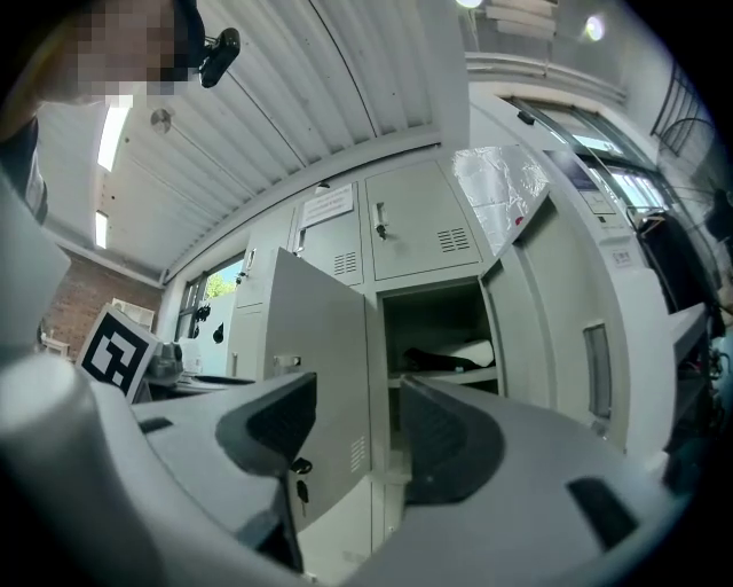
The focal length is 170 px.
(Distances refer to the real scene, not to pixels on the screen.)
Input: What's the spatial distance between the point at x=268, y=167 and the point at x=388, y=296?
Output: approx 181.7 cm
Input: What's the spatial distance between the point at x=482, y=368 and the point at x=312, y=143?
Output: approx 187.7 cm
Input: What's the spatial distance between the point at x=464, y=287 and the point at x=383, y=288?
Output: approx 20.6 cm
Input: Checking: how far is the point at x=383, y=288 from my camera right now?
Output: Approximately 41.6 cm.
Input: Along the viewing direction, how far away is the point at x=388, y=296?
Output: It's about 42.4 cm away.
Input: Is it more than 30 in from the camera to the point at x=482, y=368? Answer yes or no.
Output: No.
